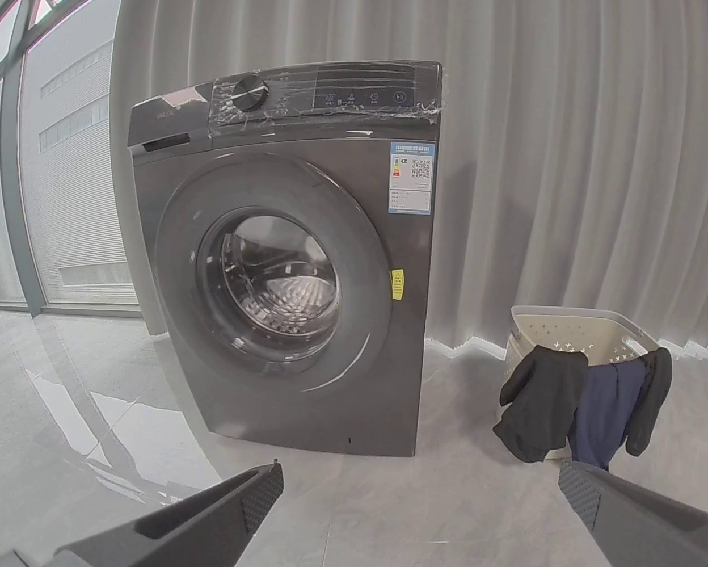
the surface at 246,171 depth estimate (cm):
49.5
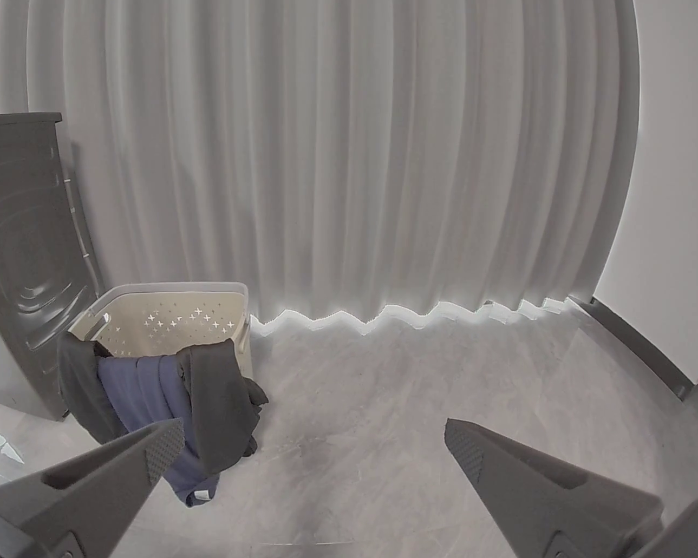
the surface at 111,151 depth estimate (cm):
71.9
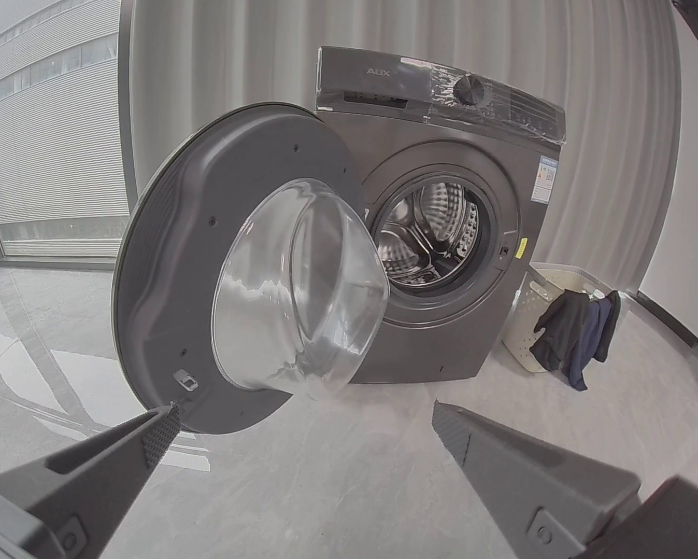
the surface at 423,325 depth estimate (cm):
72.3
